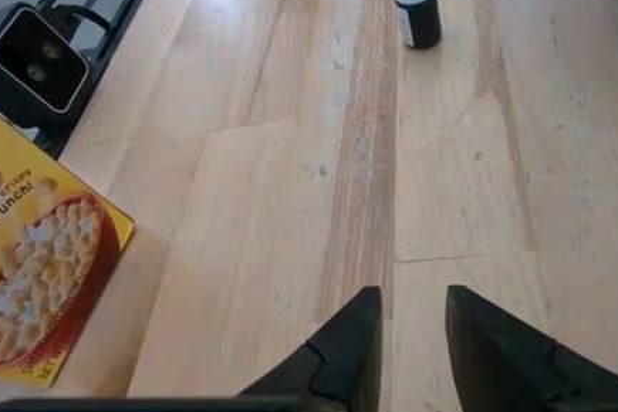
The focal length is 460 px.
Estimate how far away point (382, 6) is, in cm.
24.4
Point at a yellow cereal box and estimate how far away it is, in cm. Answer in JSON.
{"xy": [19, 236], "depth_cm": 15.2}
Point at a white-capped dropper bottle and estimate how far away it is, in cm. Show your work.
Position in the image: (411, 3)
Endpoints: (397, 10), (438, 4)
Apparent span = sqrt((438 - 397)^2 + (10 - 4)^2) = 41 px
Physical span: about 1.8 cm
Distance from the camera = focal length * physical span / apparent span = 460 * 1.8 / 41 = 20.2 cm
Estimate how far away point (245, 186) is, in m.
0.198
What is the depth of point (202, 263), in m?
0.181
